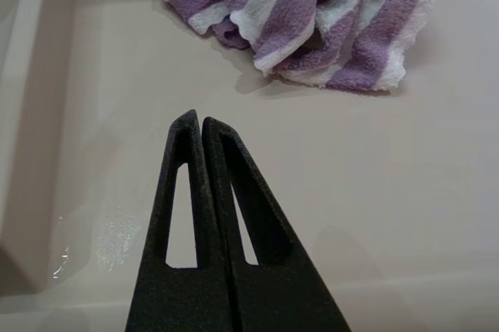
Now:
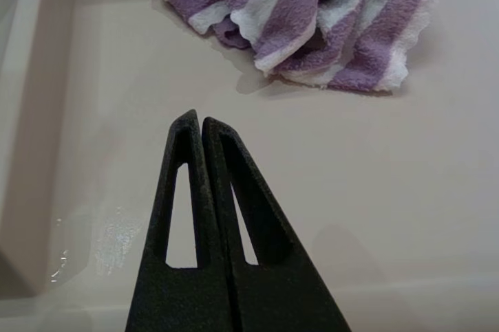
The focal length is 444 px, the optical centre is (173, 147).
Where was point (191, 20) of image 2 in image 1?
[191, 20]
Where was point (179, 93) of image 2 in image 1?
[178, 94]
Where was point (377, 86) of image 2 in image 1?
[375, 85]
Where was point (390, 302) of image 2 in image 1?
[388, 299]
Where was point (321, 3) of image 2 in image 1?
[319, 4]
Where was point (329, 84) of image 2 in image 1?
[327, 84]
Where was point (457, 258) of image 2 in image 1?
[454, 255]
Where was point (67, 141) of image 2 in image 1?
[68, 140]
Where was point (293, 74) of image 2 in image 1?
[292, 74]
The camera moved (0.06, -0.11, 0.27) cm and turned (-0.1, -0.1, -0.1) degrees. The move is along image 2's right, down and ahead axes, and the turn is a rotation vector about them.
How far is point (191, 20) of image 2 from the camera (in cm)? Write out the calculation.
Match in image 1: (191, 20)
Lens distortion: small
With the camera's turn undone = (191, 20) rotated by (0.1, 0.1, 0.1) degrees = (192, 19)
Shift in x = 192 - 191 = 1 px, too small to triangulate
Depth ≈ 30.2 cm
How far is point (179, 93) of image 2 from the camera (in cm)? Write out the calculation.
Match in image 1: (178, 94)
Lens distortion: small
With the camera's turn undone = (178, 94) rotated by (0.1, 0.1, 0.1) degrees = (179, 93)
Shift in x = 179 - 179 = 0 px, too small to triangulate
Depth ≈ 28.0 cm
